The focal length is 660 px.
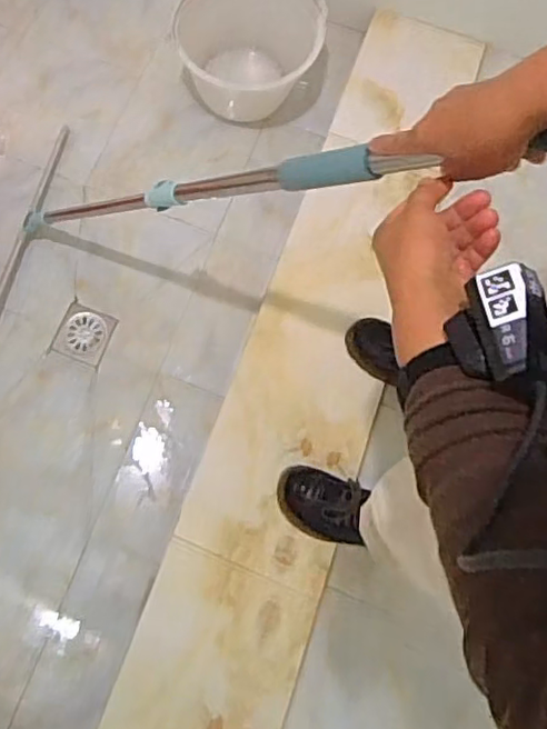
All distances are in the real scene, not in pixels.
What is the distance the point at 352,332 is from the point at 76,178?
65.0cm

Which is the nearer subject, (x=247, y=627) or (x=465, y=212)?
(x=465, y=212)

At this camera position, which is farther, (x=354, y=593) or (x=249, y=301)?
(x=249, y=301)

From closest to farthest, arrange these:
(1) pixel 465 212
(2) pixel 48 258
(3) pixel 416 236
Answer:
1. (3) pixel 416 236
2. (1) pixel 465 212
3. (2) pixel 48 258

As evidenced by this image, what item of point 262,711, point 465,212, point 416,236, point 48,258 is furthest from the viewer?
point 48,258

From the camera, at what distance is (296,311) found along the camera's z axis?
1.199 meters

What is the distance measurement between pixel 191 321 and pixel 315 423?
320 millimetres

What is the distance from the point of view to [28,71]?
4.418ft

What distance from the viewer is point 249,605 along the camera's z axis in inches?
44.28

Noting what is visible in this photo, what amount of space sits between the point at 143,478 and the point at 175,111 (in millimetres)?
744

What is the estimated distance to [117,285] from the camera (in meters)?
1.291

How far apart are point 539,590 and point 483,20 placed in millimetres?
1326

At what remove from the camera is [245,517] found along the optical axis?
3.722 ft

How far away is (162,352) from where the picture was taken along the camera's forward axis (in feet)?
4.241

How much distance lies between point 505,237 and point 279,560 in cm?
70.2

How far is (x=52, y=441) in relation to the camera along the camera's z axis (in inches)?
47.65

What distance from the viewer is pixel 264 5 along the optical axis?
1.283m

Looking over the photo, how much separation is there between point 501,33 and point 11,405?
1.227 metres

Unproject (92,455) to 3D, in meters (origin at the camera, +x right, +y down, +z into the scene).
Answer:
(-0.332, 0.152, 1.222)

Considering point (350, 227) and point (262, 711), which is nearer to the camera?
point (262, 711)

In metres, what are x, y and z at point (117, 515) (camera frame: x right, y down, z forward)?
(-0.277, 0.245, 1.195)

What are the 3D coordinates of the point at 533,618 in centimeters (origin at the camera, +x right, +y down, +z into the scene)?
(9.3, 8.8, 28.1)

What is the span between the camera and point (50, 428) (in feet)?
3.978
